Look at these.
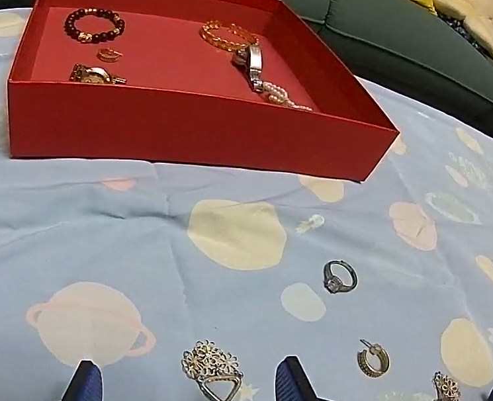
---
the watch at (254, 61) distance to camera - 34.2 cm
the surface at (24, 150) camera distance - 19.5 cm
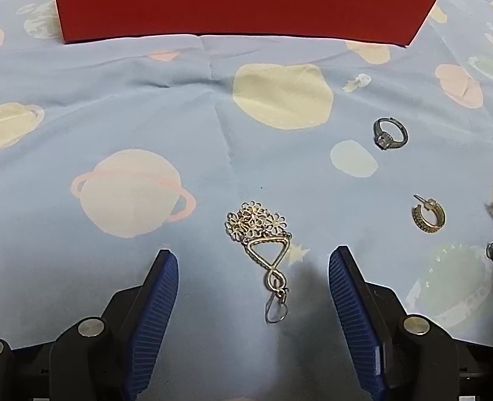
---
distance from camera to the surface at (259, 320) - 12.5 cm
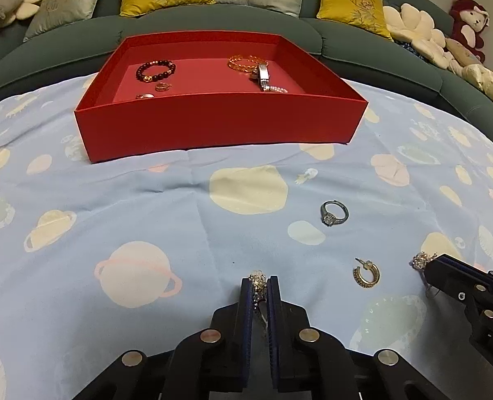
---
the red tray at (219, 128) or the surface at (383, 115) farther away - the surface at (383, 115)
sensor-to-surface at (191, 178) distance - 17.1 cm
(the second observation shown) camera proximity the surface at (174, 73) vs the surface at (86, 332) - the surface at (86, 332)
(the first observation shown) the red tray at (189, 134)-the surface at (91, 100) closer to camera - the surface at (91, 100)
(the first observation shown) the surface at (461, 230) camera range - 31.5 cm
